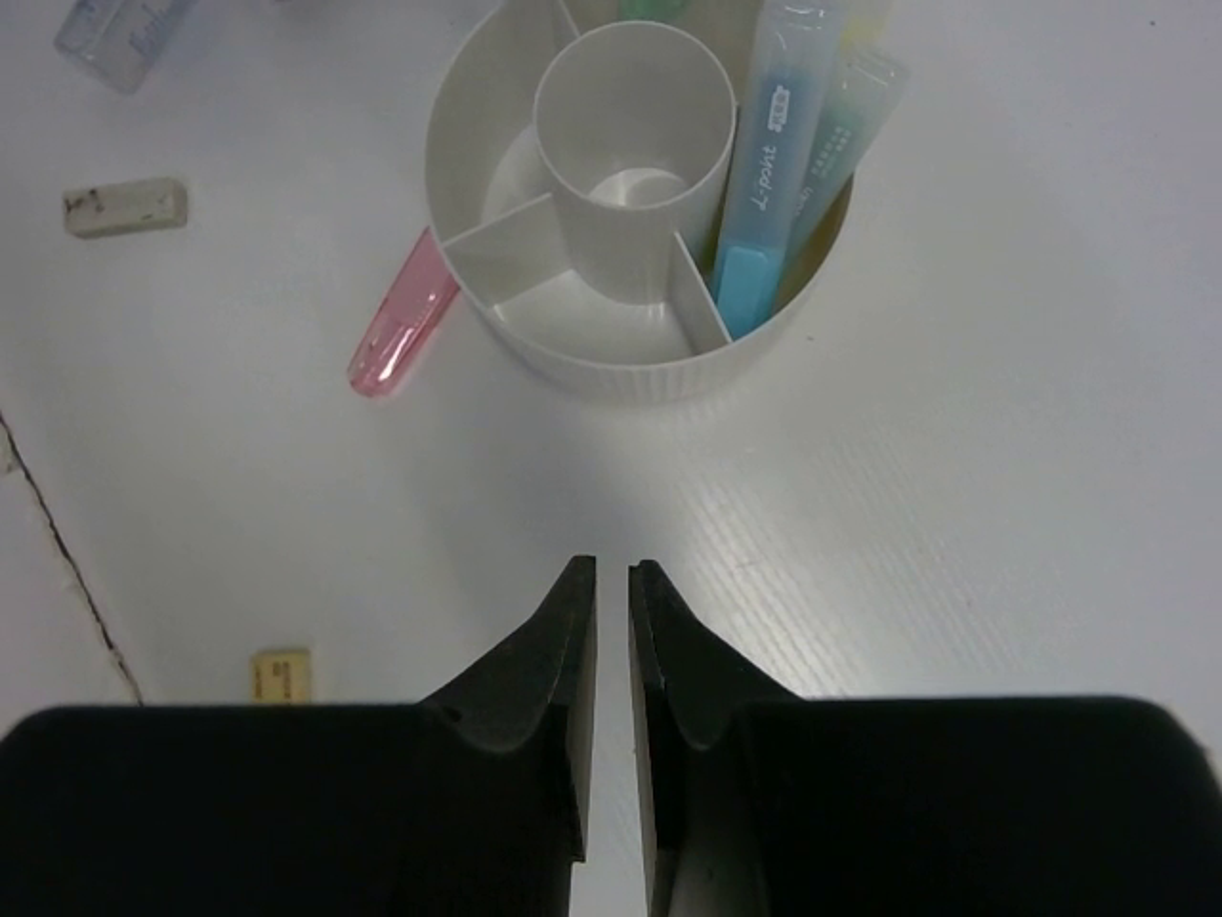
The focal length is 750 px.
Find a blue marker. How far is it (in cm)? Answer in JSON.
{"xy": [799, 29], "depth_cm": 20.5}
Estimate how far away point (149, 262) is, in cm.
35.8
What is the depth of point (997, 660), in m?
0.32
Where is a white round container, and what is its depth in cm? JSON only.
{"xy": [569, 224], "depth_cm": 26.0}
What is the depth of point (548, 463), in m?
0.34
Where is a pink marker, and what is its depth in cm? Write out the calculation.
Pixel: (422, 291)
Endpoints: (383, 304), (429, 331)
Apparent size = √((429 − 383)² + (331 − 304)²) = 53 px
Physical size ≈ 2.5 cm
Depth = focal length × physical size ÷ apparent size = 750 × 2.5 ÷ 53 = 35.4 cm
